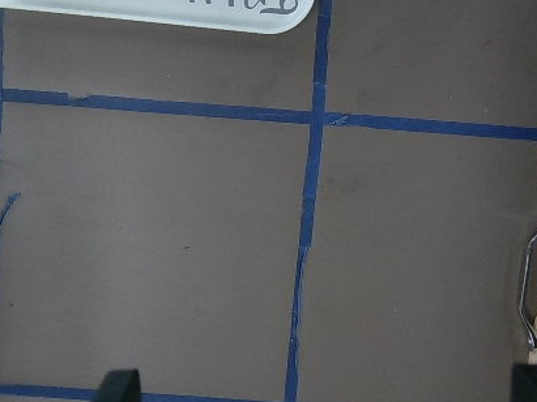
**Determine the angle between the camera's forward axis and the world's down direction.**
11°

